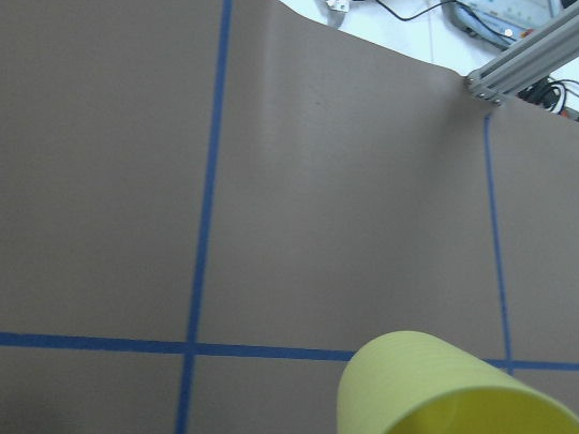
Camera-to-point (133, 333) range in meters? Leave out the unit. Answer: 0.422
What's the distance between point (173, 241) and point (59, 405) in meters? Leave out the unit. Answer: 0.158
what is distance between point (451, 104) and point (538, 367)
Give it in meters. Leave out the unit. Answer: 0.367
